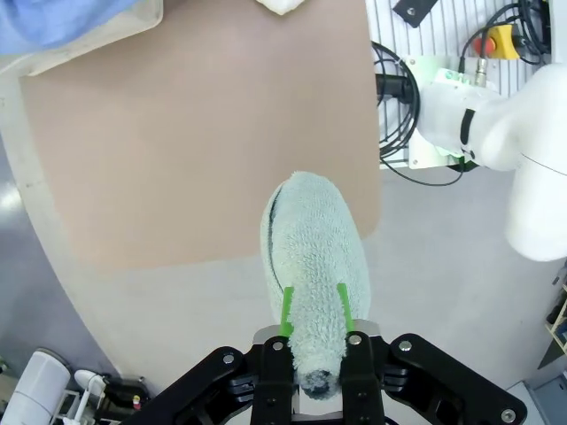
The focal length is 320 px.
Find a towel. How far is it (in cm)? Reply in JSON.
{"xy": [310, 239], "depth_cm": 16.6}
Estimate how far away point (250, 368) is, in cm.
10.3
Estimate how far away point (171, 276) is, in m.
1.673
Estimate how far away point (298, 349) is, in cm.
10.5
